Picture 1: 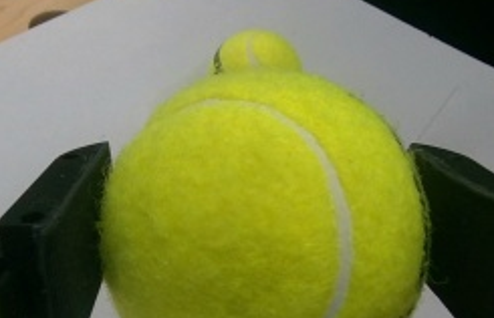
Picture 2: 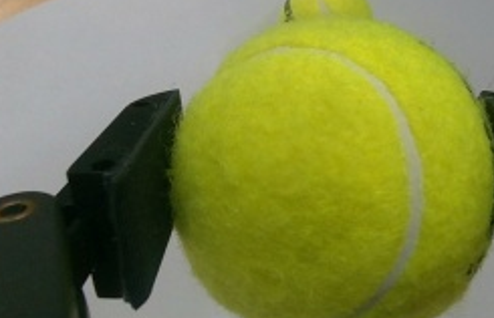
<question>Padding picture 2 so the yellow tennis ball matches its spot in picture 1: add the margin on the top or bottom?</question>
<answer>top</answer>
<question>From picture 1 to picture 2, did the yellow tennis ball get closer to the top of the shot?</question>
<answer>yes</answer>
